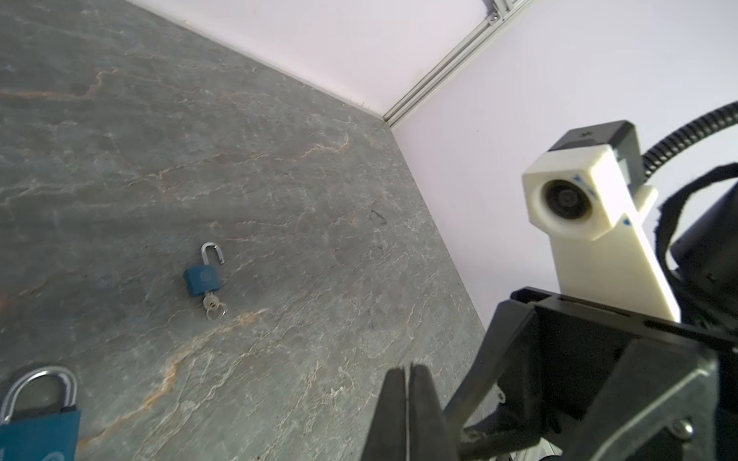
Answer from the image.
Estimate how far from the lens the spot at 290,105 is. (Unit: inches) Roughly 22.6 inches
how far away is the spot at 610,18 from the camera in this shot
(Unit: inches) Roughly 23.3 inches
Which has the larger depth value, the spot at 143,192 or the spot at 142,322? The spot at 143,192
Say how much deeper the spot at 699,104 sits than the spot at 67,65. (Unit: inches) Roughly 7.1 inches
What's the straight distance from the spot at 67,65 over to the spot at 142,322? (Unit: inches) Roughly 10.0 inches
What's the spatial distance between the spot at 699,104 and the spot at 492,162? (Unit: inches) Roughly 15.3 inches
